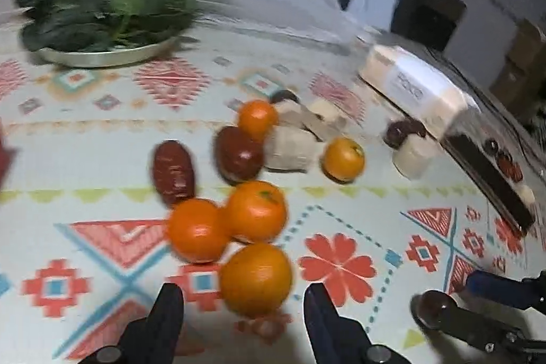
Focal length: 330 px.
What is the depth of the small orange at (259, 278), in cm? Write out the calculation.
Physical size ≈ 3.5 cm
Opposite edges: (219, 289), (291, 271)
Apparent size = √((291 − 219)² + (289 − 271)²) = 74 px
Distance from the camera = focal length × physical size / apparent size = 330 × 3.5 / 74 = 15.6 cm
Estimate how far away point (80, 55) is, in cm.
24.9
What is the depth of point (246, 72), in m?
0.323
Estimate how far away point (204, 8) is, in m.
0.370
